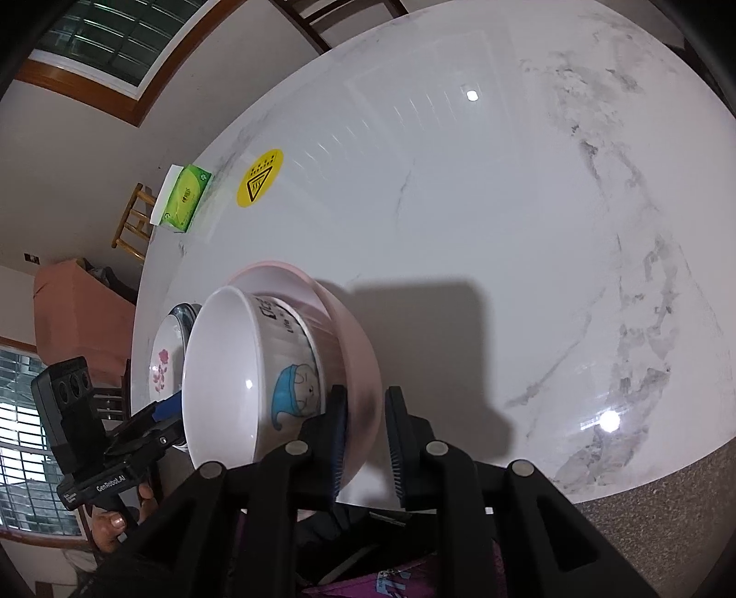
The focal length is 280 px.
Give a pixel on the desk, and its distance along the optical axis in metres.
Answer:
[460,207], 0.182 metres

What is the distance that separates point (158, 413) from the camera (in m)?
0.201

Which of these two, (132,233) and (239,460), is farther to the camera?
(132,233)

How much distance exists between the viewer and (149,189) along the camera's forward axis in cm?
113.3

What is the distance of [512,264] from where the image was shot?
0.516 ft

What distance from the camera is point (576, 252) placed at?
13.5 centimetres

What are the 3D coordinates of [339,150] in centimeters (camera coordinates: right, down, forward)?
(-2.5, -17.8, 26.2)

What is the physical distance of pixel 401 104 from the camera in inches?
9.14

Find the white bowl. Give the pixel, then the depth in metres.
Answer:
(221, 376), 0.164 metres

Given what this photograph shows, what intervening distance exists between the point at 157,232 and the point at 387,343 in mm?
812

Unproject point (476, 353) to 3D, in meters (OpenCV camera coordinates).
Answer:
(0.068, 0.021, 0.160)

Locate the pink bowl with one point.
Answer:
(354, 354)

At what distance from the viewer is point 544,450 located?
0.125m

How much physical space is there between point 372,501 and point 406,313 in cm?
13.8

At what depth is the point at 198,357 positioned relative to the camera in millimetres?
160

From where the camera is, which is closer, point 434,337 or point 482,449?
point 482,449

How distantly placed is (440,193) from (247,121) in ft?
1.661

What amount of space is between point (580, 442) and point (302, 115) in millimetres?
474

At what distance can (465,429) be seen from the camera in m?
0.153

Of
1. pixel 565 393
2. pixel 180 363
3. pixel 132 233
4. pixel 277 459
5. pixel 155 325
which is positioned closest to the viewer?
pixel 277 459
